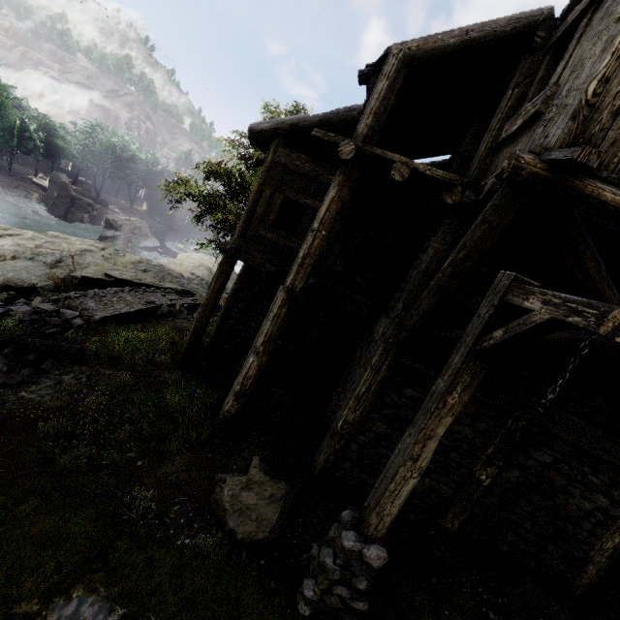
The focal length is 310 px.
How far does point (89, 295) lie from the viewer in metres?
13.0

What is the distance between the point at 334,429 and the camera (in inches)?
244

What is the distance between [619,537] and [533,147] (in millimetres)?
6816

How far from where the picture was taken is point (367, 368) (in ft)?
19.5

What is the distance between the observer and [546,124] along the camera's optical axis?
124 inches

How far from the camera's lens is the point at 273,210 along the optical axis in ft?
27.9

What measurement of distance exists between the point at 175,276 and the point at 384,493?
21898mm

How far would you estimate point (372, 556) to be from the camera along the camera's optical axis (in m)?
3.76

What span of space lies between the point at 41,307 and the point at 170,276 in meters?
11.2

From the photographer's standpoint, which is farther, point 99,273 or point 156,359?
point 99,273

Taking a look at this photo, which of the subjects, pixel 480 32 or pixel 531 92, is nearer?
pixel 531 92

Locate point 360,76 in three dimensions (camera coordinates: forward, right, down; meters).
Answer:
(5.71, 0.94, -4.31)

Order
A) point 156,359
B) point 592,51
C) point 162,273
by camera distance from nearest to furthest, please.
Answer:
point 592,51 < point 156,359 < point 162,273

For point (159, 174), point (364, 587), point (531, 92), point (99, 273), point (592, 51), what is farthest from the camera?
point (159, 174)

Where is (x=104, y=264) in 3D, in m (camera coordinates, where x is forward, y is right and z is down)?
(17.36, -11.53, -2.52)

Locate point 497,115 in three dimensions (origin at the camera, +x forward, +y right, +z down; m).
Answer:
(5.12, 3.10, -3.21)

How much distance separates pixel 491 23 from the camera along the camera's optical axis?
16.2 ft

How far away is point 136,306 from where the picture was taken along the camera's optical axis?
14055 millimetres

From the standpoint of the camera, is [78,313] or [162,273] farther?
[162,273]

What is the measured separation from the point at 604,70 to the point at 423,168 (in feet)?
8.11

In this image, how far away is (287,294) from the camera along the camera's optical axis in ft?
20.2

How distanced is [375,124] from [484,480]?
667 cm

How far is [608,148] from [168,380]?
30.1 ft
